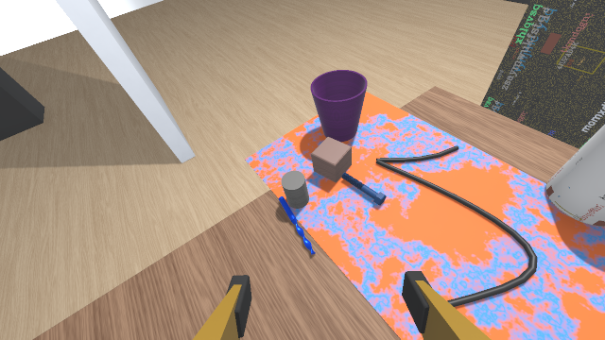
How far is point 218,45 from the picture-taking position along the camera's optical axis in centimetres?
225.4

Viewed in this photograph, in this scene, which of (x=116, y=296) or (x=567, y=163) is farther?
(x=116, y=296)

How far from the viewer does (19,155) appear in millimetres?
1605

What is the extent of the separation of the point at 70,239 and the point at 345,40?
209.2 cm

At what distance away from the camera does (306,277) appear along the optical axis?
29.3 cm

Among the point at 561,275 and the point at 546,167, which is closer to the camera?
the point at 561,275

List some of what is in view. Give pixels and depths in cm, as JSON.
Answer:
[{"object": "block", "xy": [332, 159], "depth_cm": 34.5}, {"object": "cylinder", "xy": [295, 189], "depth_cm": 31.7}, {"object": "bolt", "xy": [365, 189], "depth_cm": 34.2}, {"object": "cup", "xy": [339, 112], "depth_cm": 36.5}]

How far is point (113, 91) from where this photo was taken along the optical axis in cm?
198.5

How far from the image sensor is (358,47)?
1865mm

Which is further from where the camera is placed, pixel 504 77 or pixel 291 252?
pixel 504 77

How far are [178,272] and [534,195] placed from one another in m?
0.46

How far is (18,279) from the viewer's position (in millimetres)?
1036

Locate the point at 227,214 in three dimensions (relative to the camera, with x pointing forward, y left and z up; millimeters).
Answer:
(1090, 325, -194)

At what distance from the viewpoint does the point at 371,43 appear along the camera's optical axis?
6.145ft

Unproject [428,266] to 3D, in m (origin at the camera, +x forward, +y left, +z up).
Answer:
(0.280, -0.140, -0.108)

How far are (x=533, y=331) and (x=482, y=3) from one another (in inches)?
104.67

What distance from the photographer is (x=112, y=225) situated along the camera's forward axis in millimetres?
1143

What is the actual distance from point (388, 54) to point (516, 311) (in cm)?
181.4
